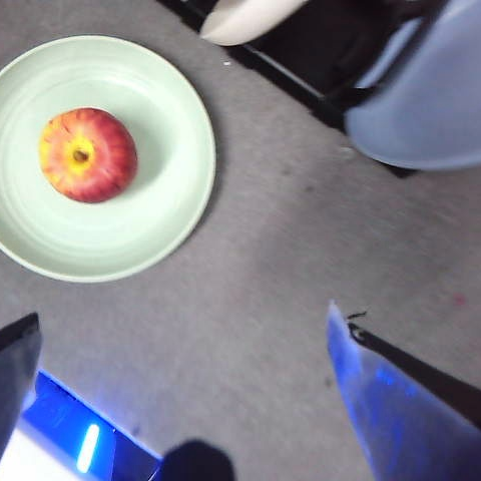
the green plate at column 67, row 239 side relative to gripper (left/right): Left
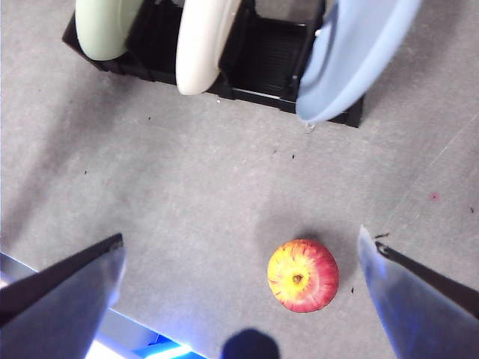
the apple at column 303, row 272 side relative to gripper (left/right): Right
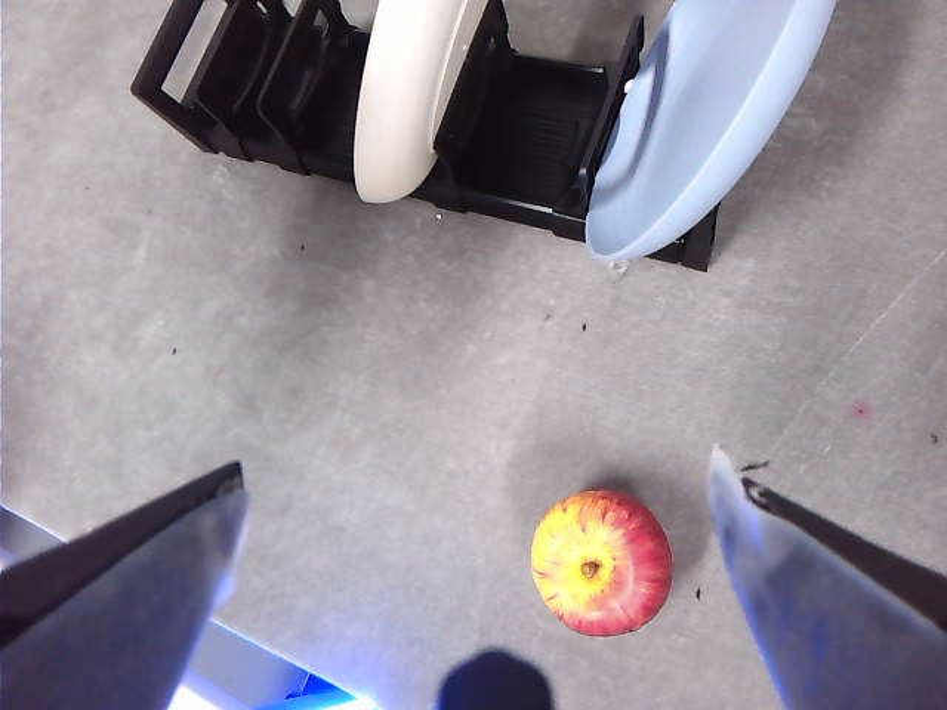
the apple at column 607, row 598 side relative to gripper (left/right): Right
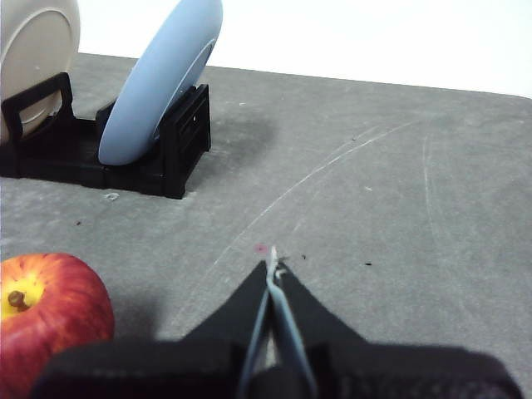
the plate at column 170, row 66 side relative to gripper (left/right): Left
